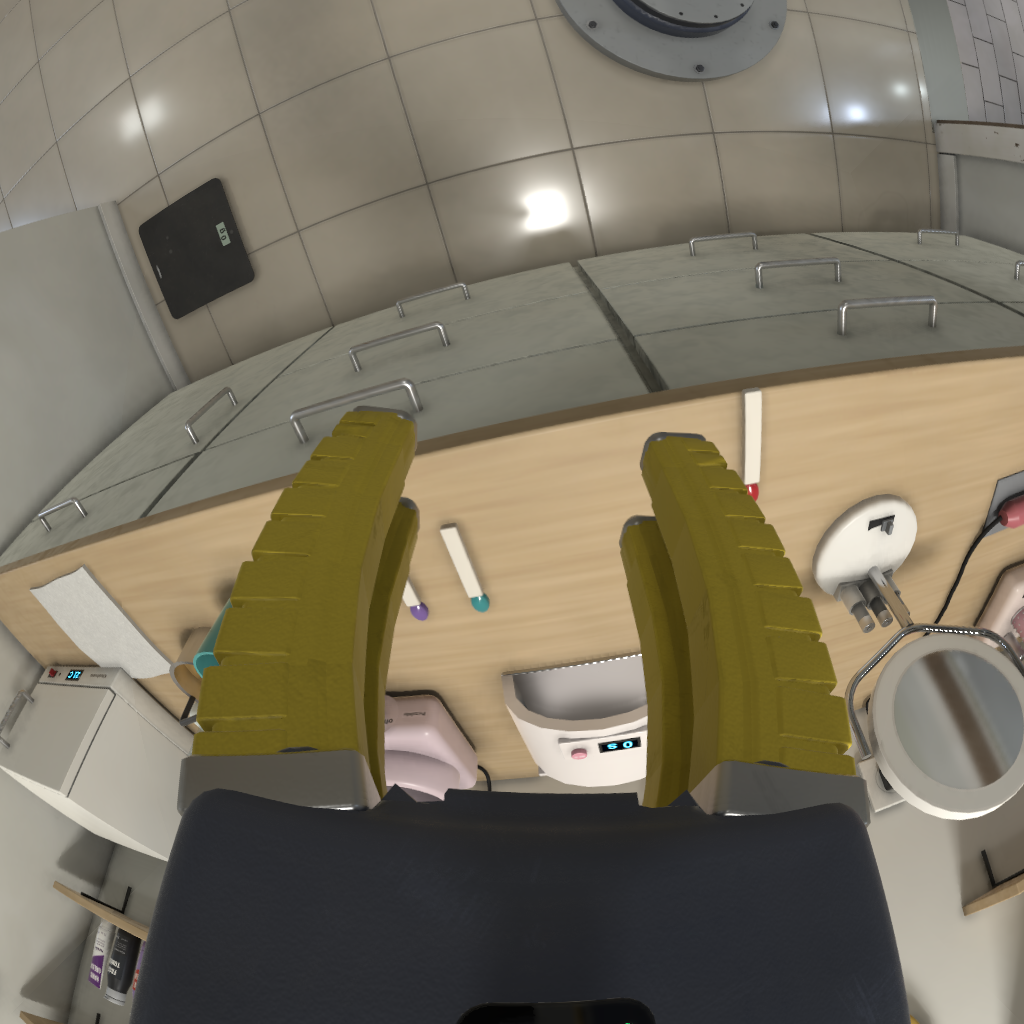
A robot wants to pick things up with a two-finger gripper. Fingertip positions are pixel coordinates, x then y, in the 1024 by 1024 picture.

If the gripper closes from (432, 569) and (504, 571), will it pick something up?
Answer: Yes

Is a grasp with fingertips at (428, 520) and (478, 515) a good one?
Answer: No

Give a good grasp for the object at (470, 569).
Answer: [[447, 571], [487, 565]]

